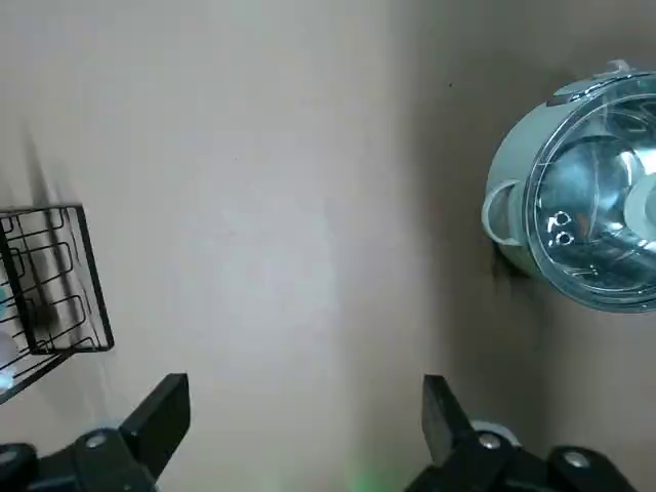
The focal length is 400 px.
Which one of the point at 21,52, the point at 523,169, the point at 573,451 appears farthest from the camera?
the point at 21,52

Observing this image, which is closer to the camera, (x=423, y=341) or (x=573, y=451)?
(x=573, y=451)

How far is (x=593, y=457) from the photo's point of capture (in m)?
0.09

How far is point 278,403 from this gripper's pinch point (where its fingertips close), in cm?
51.7

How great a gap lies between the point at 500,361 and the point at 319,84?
47.4 centimetres

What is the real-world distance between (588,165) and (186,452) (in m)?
0.73

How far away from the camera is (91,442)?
0.09m

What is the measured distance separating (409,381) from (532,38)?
49.8 centimetres

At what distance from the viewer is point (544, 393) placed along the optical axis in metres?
0.60

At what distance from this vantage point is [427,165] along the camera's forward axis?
53.5 cm

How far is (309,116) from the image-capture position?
529 mm

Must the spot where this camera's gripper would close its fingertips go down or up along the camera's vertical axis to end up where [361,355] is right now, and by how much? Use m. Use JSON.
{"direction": "down", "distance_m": 0.106}

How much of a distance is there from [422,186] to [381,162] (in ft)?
0.21

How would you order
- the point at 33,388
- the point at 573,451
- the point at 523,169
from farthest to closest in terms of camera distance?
the point at 33,388 > the point at 523,169 > the point at 573,451

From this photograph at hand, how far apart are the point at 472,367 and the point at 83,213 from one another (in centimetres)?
61.9

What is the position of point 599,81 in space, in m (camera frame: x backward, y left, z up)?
(-0.407, -0.278, 0.176)

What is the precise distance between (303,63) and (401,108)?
140mm

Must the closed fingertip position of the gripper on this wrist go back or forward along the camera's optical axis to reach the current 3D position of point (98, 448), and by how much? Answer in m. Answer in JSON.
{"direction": "back", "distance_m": 0.065}

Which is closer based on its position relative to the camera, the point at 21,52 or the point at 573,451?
the point at 573,451

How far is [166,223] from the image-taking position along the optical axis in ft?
1.88

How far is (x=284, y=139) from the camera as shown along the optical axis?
538mm

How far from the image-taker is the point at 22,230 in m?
0.59

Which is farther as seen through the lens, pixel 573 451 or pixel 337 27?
pixel 337 27

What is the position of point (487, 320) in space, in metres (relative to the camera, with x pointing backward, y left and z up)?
(-0.579, -0.230, -0.100)

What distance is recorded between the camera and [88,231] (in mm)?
584

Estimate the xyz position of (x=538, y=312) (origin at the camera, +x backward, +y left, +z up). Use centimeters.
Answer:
(-57.2, -30.2, -8.7)

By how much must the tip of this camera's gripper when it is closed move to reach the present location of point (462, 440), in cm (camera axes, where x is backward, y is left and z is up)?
(5.6, -4.2, 0.3)
